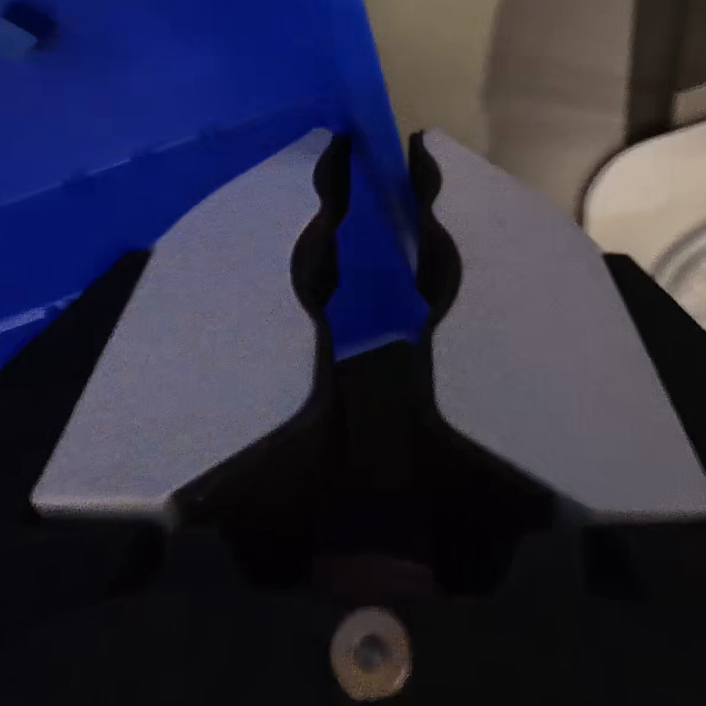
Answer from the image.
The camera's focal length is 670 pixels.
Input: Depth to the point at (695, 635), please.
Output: About 56 millimeters
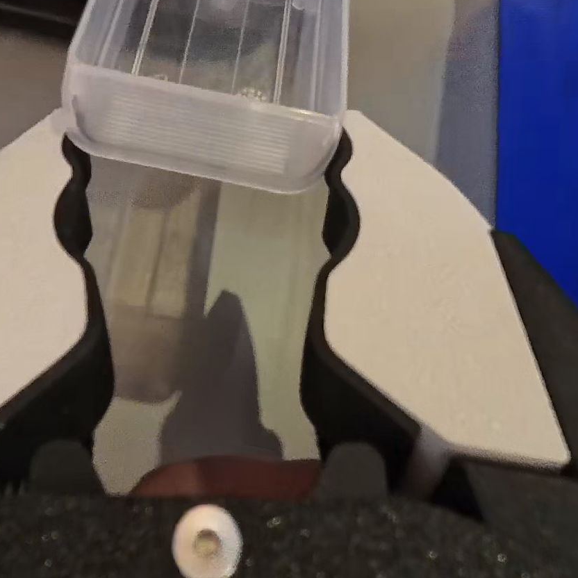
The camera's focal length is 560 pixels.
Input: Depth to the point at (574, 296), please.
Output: About 164 millimeters
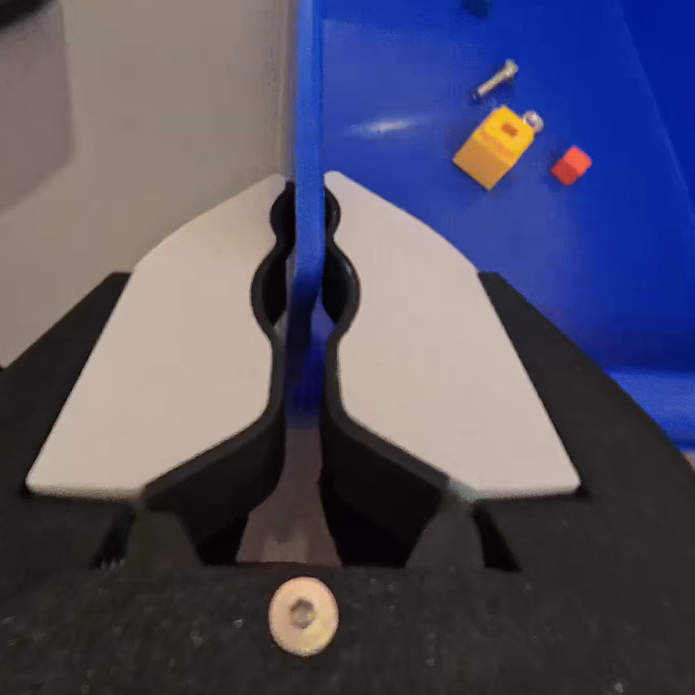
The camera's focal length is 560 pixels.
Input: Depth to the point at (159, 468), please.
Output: About 68 millimeters
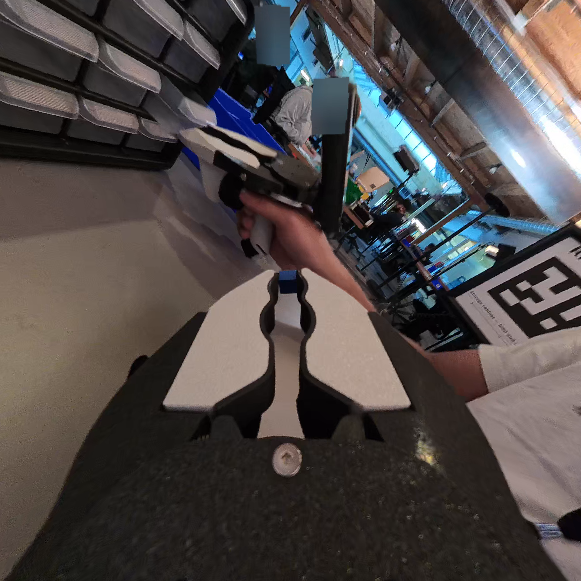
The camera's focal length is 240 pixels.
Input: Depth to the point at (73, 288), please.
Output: About 164 millimeters
